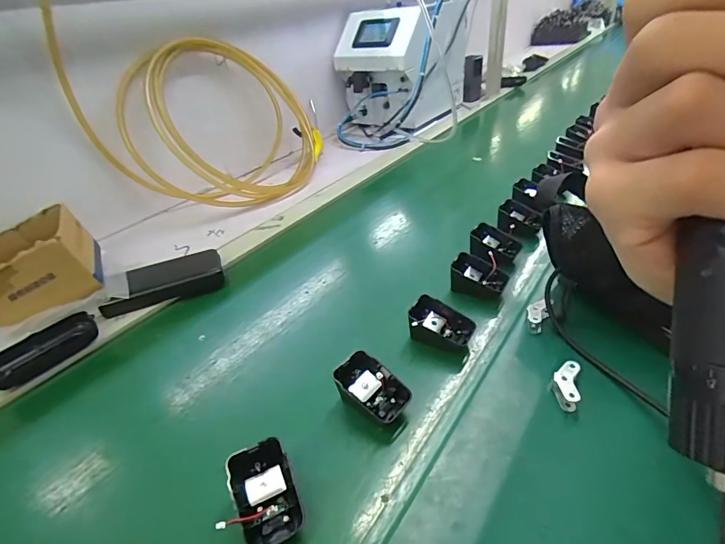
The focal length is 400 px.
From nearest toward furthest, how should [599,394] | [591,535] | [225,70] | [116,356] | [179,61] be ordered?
[591,535]
[599,394]
[116,356]
[179,61]
[225,70]

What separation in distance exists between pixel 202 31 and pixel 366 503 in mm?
971

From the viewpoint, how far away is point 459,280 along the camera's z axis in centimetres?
49.6

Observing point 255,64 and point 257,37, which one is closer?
point 255,64

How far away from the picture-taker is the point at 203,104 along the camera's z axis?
0.851 m

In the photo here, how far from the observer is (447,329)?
43.9cm

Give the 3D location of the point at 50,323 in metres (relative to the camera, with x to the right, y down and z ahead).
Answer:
(-0.376, 0.062, 0.479)

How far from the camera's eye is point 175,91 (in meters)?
0.795

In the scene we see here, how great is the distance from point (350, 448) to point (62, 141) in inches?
25.63

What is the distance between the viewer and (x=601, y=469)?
31.7cm

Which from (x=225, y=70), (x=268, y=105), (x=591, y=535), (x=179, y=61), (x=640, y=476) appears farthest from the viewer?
(x=268, y=105)

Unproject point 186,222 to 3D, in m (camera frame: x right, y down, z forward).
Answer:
(-0.331, -0.094, 0.746)

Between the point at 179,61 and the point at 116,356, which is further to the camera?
the point at 179,61

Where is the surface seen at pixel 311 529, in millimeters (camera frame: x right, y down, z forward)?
(-38, 191, 296)

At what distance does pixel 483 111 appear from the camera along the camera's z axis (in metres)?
1.239

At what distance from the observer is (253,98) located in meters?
0.875

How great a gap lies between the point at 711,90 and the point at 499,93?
1.442 m

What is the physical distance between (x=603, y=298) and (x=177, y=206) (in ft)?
2.429

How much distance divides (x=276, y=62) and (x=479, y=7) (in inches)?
24.22

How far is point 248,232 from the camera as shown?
2.265ft

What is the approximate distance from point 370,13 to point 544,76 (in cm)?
90.0

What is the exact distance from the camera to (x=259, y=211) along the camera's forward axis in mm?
740

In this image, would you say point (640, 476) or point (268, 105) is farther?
point (268, 105)
